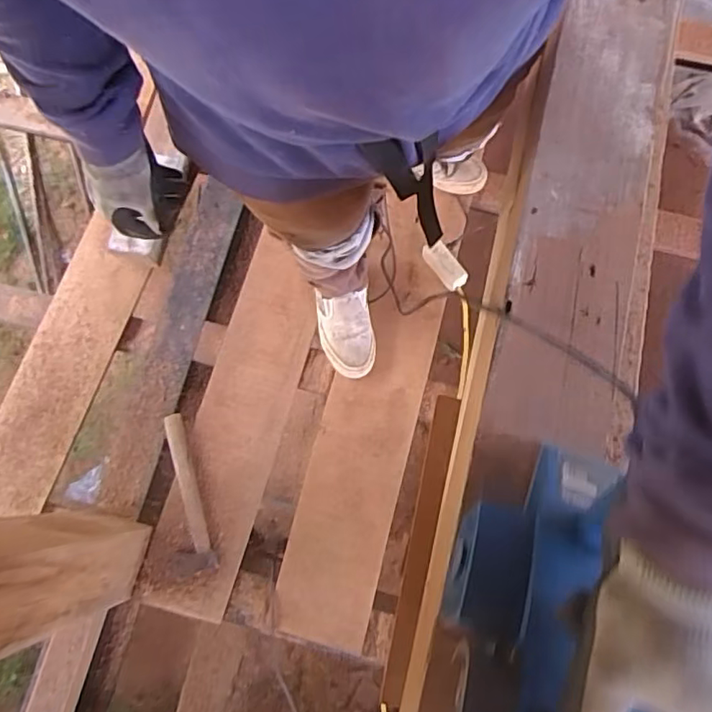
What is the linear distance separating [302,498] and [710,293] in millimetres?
1003

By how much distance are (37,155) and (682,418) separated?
112.23 inches

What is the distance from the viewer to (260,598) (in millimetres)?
1172

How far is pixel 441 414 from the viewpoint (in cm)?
60.5

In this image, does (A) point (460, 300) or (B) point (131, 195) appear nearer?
(B) point (131, 195)

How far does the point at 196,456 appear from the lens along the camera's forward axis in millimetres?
1207

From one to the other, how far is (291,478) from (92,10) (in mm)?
1893

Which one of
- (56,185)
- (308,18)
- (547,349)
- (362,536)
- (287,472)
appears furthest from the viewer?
(56,185)

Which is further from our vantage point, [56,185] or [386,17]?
[56,185]

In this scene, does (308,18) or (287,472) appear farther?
(287,472)

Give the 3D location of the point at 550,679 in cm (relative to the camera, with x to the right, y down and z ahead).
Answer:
(11.7, 19.5, 34.6)

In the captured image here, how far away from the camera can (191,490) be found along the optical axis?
46.66 inches

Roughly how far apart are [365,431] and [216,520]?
1.173 ft

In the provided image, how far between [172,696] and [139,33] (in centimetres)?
252.7

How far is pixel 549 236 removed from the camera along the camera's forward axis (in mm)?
493

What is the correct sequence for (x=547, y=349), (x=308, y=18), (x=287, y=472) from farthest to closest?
(x=287, y=472), (x=547, y=349), (x=308, y=18)

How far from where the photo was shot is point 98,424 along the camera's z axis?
219.9 cm

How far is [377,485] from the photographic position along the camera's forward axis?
118.4 cm

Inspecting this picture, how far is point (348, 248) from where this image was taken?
2.606 feet

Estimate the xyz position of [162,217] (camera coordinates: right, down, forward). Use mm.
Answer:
(-208, -149, 617)

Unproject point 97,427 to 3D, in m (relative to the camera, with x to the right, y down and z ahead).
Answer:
(-0.987, 0.274, 2.190)

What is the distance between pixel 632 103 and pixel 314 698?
212.1 centimetres

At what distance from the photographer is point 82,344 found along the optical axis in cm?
139.0
